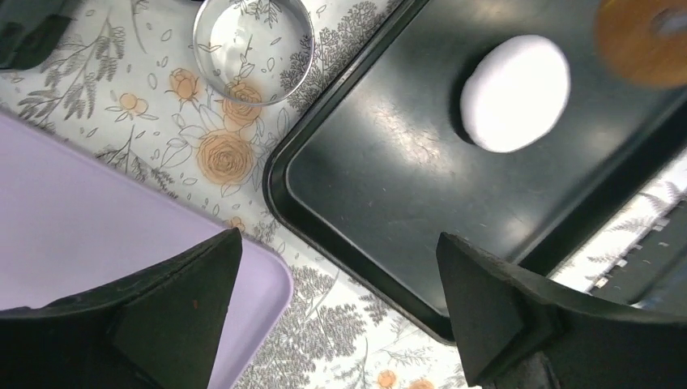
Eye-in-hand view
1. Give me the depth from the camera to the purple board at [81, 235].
approximately 25.0 cm
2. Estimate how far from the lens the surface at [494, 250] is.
approximately 30.3 cm
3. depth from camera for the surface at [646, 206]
approximately 31.3 cm
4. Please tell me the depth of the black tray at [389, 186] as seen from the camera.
approximately 27.3 cm
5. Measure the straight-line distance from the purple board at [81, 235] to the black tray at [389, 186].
approximately 22.9 cm
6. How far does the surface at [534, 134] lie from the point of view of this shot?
approximately 25.3 cm
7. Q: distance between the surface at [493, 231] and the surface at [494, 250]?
approximately 1.9 cm
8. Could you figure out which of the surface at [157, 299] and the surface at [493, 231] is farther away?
the surface at [493, 231]
